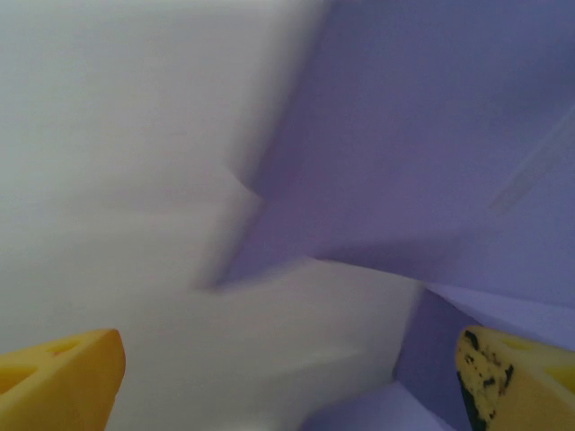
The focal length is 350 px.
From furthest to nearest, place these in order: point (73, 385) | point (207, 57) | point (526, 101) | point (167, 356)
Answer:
point (526, 101), point (207, 57), point (167, 356), point (73, 385)

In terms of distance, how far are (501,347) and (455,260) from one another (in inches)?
4.09

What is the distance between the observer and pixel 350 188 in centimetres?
16.9

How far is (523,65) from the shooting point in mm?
218

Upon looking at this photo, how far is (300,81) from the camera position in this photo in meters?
0.178

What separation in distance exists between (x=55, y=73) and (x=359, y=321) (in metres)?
0.166

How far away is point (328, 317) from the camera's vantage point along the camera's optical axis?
0.486 feet

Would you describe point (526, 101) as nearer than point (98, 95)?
No

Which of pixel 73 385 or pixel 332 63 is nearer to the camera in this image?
pixel 73 385

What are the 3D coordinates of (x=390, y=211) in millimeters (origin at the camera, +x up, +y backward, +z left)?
(2, -171, -51)

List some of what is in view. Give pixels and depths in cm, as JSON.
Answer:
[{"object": "box card", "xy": [431, 136], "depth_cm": 19.1}]

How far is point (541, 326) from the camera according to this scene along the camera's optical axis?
6.76 inches

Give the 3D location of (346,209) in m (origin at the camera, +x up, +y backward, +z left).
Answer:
(0.003, -0.165, -0.029)

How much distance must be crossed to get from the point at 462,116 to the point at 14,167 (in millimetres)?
218

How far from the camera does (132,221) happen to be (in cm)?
13.8

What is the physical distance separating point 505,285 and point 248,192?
137 millimetres

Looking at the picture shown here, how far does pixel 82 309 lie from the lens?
12.5 centimetres

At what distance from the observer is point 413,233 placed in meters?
0.171
